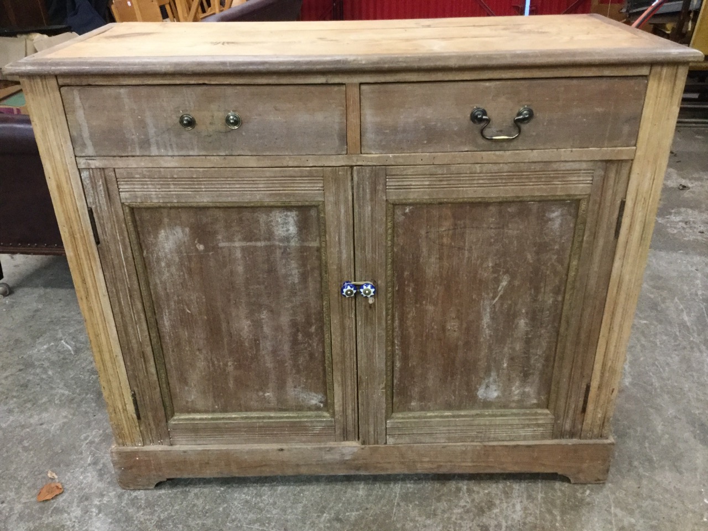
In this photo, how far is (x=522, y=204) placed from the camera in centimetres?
117

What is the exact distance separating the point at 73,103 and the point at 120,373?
625mm

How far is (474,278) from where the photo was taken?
125cm

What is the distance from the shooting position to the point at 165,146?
1.11m

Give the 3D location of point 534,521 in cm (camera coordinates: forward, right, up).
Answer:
(140, 44, -63)

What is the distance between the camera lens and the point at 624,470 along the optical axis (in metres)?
1.53

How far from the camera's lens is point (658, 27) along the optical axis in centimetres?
439

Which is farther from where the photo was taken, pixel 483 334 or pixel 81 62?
pixel 483 334

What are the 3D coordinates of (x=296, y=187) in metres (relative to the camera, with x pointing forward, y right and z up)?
(1.15, -0.12, 0.16)

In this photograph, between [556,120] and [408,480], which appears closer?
[556,120]

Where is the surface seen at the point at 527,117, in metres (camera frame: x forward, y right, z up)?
(1.07, 0.33, 0.28)

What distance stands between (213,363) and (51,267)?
1631 millimetres

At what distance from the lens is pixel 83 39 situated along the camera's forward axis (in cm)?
128

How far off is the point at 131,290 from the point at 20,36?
3.40 m

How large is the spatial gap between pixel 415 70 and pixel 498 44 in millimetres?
204

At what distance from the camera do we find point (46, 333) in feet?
7.02

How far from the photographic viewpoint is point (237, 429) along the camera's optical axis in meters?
1.43

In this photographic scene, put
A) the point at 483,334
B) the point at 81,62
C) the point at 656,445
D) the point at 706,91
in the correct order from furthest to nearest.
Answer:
the point at 706,91 → the point at 656,445 → the point at 483,334 → the point at 81,62

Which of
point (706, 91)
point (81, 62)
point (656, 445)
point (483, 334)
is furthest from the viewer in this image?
point (706, 91)

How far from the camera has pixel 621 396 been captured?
1.78 m

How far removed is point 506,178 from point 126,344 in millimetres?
924

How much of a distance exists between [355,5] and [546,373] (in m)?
4.77
